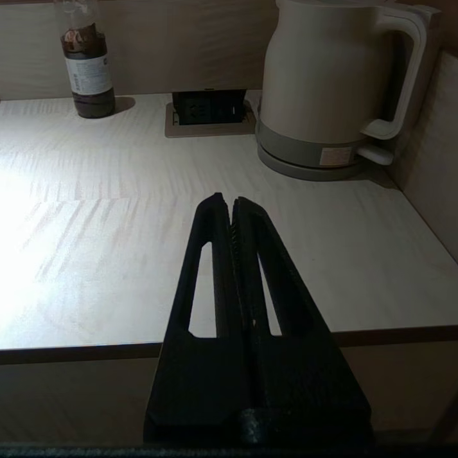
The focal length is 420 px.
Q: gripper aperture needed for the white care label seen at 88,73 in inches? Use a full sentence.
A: The width across the white care label seen at 88,73 works out to 2.3 inches.
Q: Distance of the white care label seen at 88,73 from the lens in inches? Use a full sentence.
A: The distance from the camera to the white care label seen at 88,73 is 24.0 inches.
